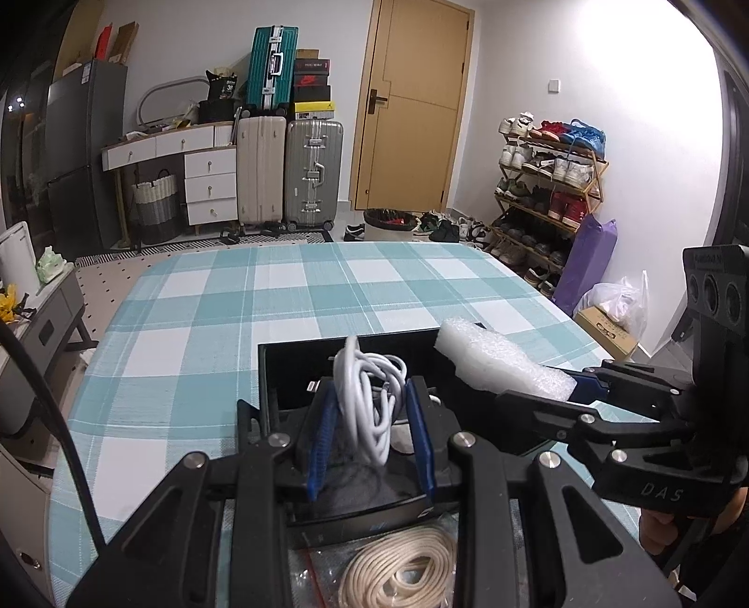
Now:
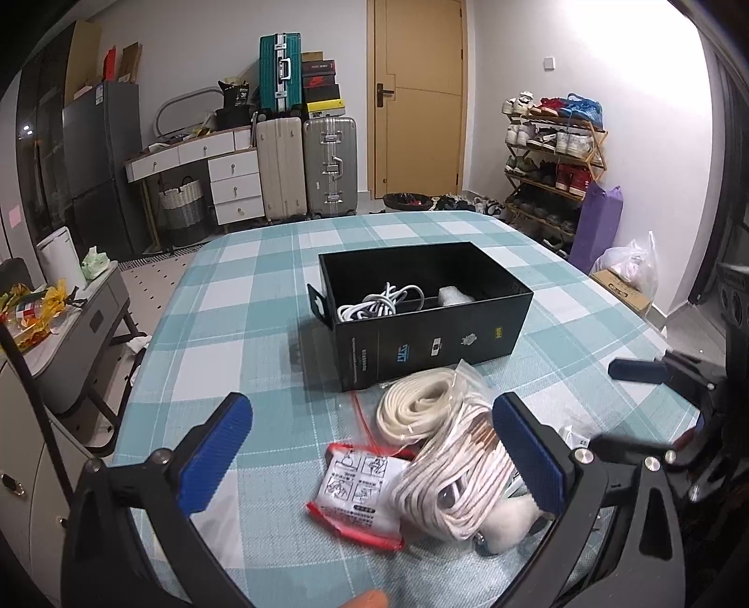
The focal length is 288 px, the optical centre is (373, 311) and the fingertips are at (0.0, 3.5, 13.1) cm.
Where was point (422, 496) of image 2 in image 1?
out of view
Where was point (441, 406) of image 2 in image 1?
[426, 594]
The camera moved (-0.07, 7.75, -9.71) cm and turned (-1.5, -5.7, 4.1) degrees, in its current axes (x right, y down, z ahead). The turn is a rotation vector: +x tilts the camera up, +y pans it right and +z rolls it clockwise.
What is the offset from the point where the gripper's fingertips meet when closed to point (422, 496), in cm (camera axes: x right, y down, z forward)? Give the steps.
Same point in image 1: out of view, so can't triangulate
Depth ≈ 12.5 cm
Right of the camera ≈ 2.5 cm
Down from the camera ≈ 9.6 cm
From the fingertips = (right, down, depth) − fingertips = (2.5, 9.6, 12.5) − (0.0, 3.5, 13.1) = (2.5, 6.1, -0.6) cm
Between the fingers? no
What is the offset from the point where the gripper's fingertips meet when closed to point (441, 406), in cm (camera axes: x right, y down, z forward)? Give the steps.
Same point in image 1: (426, 594)
Lens distortion: too large to triangulate
Depth ≈ 19.0 cm
Right of the camera ≈ 4.8 cm
Down from the camera ≈ 6.7 cm
From the fingertips = (right, down, depth) − fingertips = (4.8, 6.7, 19.0) − (0.0, 3.5, 13.1) = (4.8, 3.2, 5.9) cm
Between the fingers? no
